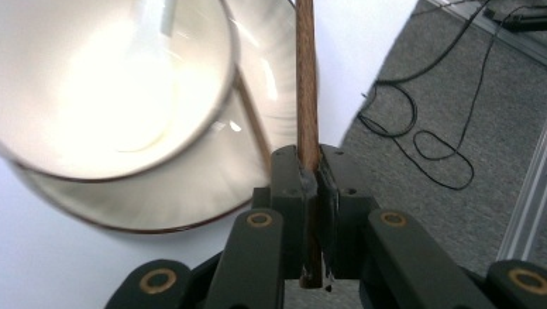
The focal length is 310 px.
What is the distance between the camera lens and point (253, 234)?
0.066 meters

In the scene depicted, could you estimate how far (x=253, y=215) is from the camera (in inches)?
2.91

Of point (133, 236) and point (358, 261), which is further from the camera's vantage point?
point (133, 236)

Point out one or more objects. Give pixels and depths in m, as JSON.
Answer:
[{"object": "brown chopstick", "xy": [306, 69], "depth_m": 0.108}]

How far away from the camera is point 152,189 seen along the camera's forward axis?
18.1 cm

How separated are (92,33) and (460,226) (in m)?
0.996

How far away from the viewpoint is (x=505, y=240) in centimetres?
87.9

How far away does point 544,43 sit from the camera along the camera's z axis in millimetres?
1027

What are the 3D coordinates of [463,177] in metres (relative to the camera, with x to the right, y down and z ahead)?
(0.575, 0.068, 0.908)

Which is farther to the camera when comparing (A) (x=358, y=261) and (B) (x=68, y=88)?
(B) (x=68, y=88)

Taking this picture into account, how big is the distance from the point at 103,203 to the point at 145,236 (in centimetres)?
3.5

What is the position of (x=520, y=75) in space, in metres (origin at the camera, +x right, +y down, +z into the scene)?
(0.836, -0.267, 1.003)

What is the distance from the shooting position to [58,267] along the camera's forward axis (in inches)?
7.20

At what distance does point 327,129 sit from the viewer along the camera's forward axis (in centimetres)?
21.4

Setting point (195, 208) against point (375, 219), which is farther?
point (195, 208)

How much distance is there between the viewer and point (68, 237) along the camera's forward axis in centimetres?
18.7

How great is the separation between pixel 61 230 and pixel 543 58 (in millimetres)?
1391

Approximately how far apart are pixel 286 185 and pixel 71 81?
14.6cm
